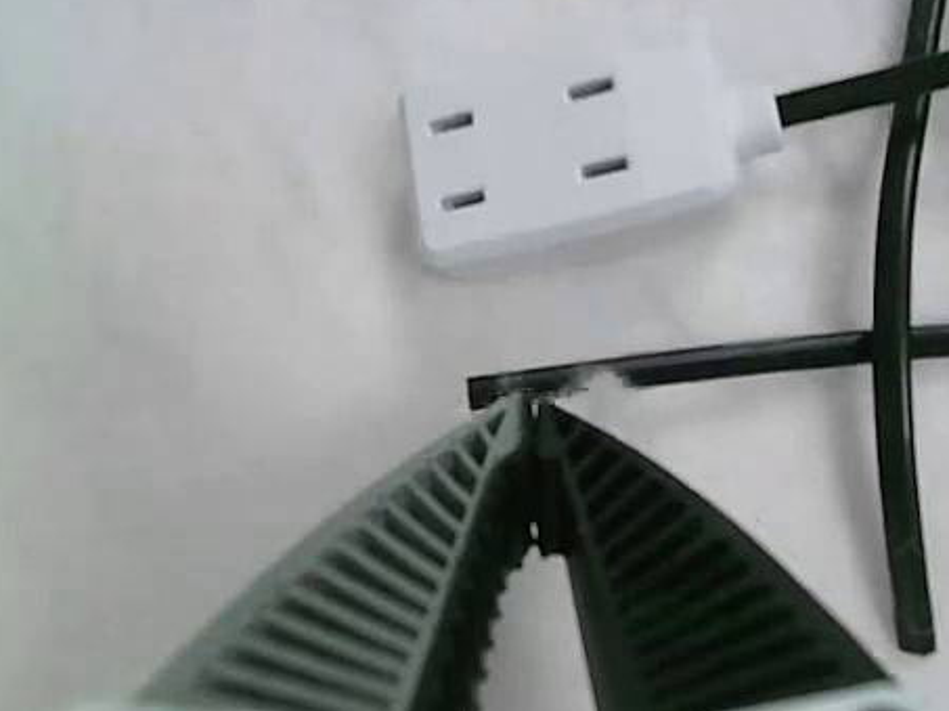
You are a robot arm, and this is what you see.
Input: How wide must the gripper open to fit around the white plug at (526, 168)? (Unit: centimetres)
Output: around 2.2 centimetres
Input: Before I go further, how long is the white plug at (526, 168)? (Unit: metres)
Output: around 0.052 metres
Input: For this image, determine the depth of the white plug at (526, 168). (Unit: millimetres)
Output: around 135 millimetres
